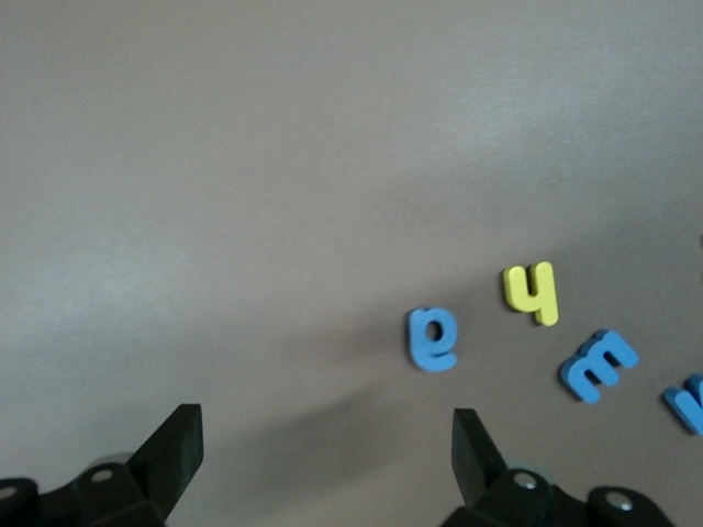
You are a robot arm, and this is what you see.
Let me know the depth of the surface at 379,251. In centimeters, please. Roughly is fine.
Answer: The surface at 379,251 sits about 23cm away.
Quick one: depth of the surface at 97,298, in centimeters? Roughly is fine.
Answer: The camera is 22cm from the surface at 97,298.
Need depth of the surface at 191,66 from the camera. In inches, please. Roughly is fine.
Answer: I'd say 8in.
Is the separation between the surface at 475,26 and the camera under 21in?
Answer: yes
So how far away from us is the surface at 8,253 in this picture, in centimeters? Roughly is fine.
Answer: The depth is 22cm.
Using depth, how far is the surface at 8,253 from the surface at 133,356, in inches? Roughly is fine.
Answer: Roughly 3in.
